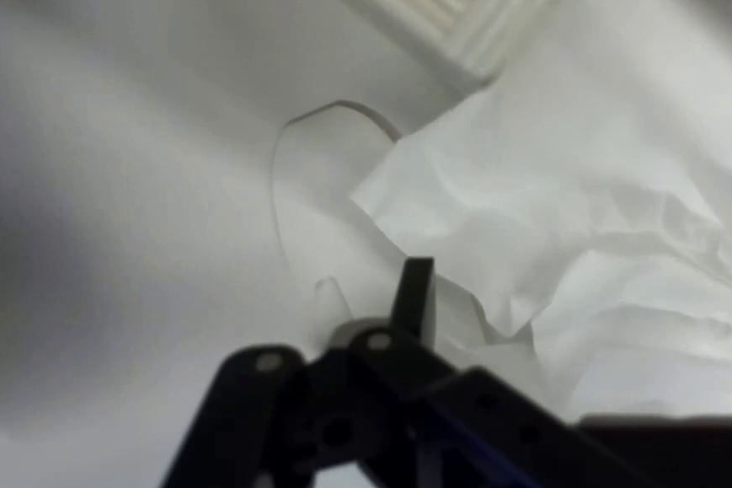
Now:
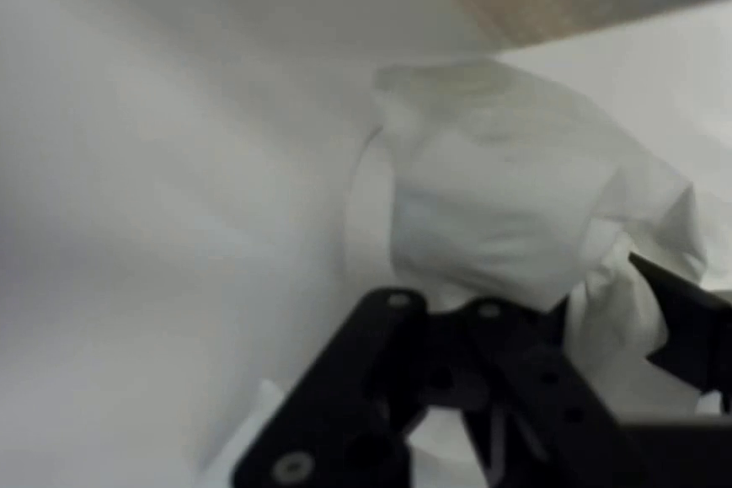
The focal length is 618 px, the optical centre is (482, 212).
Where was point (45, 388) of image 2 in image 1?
[163, 394]
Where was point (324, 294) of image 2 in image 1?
[352, 301]
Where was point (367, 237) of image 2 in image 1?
[377, 253]
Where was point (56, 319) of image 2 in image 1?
[164, 342]
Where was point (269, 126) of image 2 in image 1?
[292, 181]
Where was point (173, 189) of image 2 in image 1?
[231, 237]
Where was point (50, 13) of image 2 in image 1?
[132, 125]
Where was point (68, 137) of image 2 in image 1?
[155, 210]
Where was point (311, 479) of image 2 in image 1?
on the gripper
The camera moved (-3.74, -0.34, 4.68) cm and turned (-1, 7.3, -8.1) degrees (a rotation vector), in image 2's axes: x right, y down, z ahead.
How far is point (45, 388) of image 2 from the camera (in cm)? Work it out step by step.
Same point in image 1: (163, 394)
Lens distortion: small
With the camera's turn undone = (163, 394) rotated by (1, -7.3, 8.1) degrees = (33, 341)
Disparity in y = 341 - 388 = -47 px
Pixels from centre = 341 - 212 = 129 px
Depth = (focal length * move down - pixels from centre * move ahead) / disparity = (618 * (-0.34) - 129 * 4.68) / (-47) = (-210.12 - 603.72) / (-47) = -813.84 / (-47) = 17.3 cm
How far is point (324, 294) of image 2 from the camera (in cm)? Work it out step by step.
Same point in image 1: (352, 301)
Lens distortion: small
With the camera's turn undone = (352, 301) rotated by (1, -7.3, 8.1) degrees = (257, 268)
Disparity in x = 257 - 324 = -67 px
Pixels from centre = 257 - 482 = -225 px
Depth = (focal length * move right - pixels from centre * move ahead) / disparity = (618 * (-3.74) - (-225) * 4.68) / (-67) = (-2311.32 - (-1053)) / (-67) = -1258.32 / (-67) = 18.8 cm
